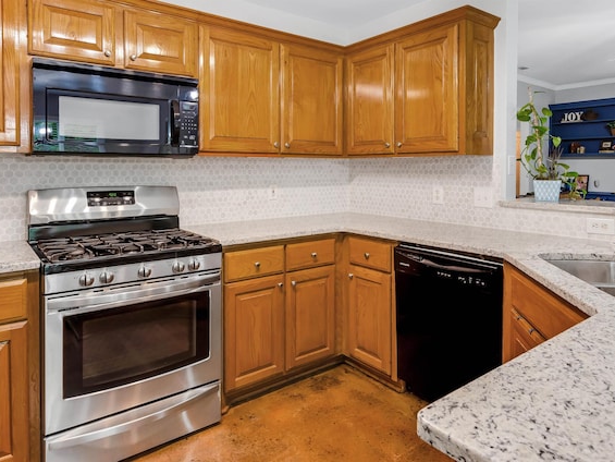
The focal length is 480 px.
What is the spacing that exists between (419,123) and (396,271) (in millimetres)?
897

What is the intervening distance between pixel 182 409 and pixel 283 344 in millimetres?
687

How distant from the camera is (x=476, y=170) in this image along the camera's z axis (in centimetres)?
293

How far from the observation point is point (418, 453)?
7.15 ft

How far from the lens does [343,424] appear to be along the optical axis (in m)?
2.45

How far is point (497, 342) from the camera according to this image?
221 cm

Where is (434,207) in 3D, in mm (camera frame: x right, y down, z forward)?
(854, -157, 3185)

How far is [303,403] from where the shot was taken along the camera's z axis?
266cm

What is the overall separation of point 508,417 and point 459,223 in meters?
2.46

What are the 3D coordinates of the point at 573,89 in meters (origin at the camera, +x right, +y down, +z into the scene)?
(4.12, -2.19, 7.33)

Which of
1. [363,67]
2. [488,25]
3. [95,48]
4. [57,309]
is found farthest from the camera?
[363,67]

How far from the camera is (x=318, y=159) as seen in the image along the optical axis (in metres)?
3.61

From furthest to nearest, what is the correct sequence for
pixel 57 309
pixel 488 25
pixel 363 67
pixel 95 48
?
pixel 363 67 → pixel 488 25 → pixel 95 48 → pixel 57 309

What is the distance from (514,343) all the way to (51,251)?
6.75 ft

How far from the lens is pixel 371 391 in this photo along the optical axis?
9.14 ft

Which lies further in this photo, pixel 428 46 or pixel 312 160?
pixel 312 160

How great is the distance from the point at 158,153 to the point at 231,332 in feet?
3.31

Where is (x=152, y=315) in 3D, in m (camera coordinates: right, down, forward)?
(-0.70, 0.38, 2.19)

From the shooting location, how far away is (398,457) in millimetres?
2165

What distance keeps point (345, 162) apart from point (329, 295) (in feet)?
4.13

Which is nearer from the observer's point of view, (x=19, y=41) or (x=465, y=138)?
(x=19, y=41)

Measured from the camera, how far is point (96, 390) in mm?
2063
